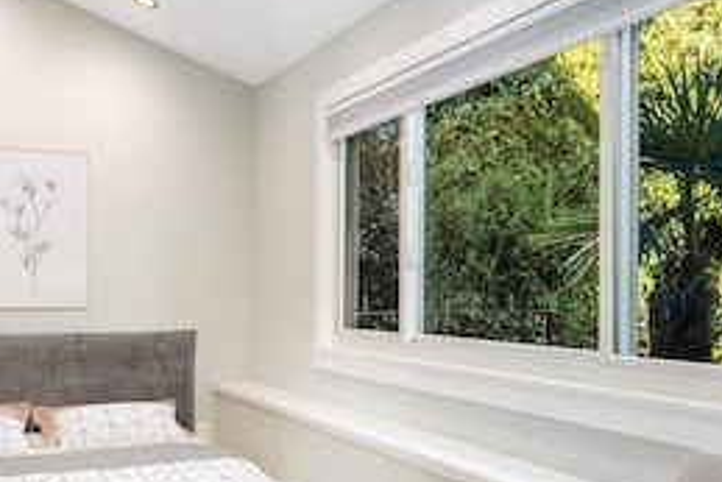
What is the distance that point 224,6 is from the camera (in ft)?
13.1

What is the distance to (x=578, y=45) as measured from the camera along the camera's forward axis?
265 centimetres

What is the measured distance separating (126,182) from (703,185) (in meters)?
3.19

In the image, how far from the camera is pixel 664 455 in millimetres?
2204

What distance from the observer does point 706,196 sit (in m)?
2.31

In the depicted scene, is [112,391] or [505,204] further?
[112,391]

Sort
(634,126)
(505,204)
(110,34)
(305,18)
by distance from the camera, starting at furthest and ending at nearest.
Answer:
(110,34) → (305,18) → (505,204) → (634,126)

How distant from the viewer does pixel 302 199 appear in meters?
4.28

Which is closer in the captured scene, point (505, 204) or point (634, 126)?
point (634, 126)

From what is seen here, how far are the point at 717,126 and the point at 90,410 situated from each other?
3.08 meters

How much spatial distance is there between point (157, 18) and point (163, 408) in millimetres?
2081

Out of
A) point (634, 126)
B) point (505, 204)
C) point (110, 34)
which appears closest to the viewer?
point (634, 126)

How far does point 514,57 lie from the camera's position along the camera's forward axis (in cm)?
282

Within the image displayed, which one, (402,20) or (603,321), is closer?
(603,321)

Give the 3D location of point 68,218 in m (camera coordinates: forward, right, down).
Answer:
(4.38, -1.64, -0.12)

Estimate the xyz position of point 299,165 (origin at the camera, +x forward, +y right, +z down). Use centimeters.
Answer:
(432, -35, -39)

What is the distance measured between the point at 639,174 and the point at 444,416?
1114mm

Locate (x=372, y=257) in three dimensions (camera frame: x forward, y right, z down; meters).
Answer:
(3.88, 0.03, 0.09)

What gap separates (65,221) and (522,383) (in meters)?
2.81

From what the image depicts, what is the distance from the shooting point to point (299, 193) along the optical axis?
4.31 meters

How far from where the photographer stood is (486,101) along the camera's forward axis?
3.16m

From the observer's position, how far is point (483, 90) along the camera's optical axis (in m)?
3.17

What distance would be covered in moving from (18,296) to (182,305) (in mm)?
930
